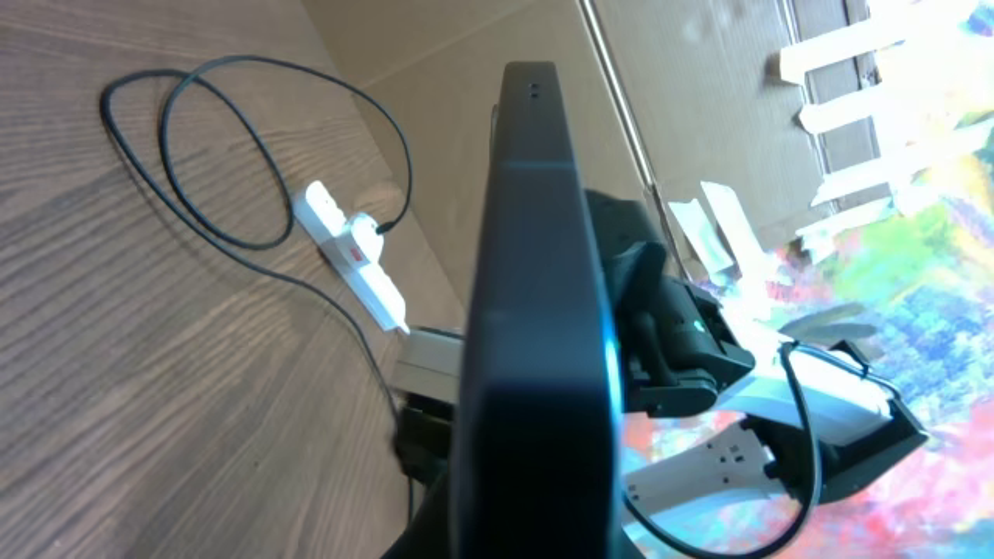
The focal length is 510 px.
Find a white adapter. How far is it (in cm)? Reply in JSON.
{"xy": [347, 238], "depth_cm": 56.7}
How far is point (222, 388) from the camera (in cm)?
36.7
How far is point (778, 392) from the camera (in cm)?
36.3
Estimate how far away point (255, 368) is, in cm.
40.6
